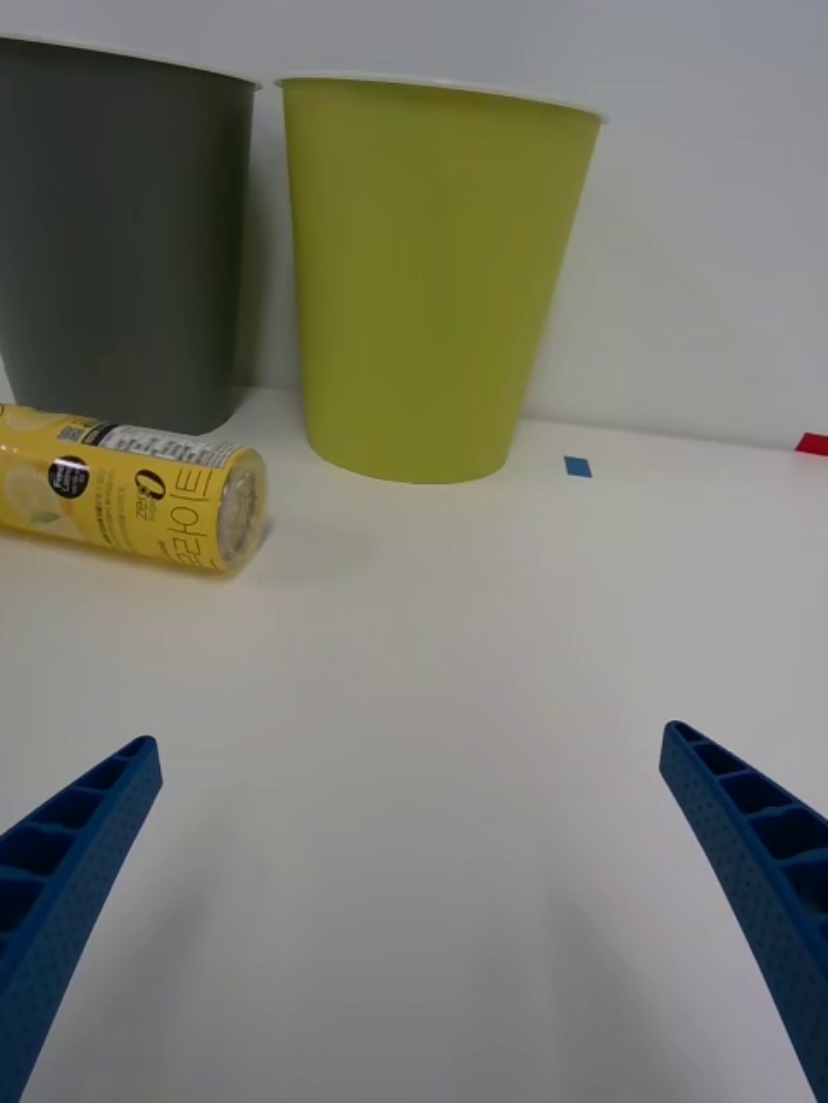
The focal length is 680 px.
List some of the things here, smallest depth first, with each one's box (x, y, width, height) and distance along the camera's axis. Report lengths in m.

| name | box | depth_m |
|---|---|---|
| yellow plastic bottle | [0, 405, 266, 167] | 0.314 |
| yellow-green trash bin | [279, 78, 323, 405] | 0.374 |
| dark gray trash bin | [0, 38, 255, 395] | 0.384 |
| blue tape square | [564, 457, 28, 20] | 0.531 |

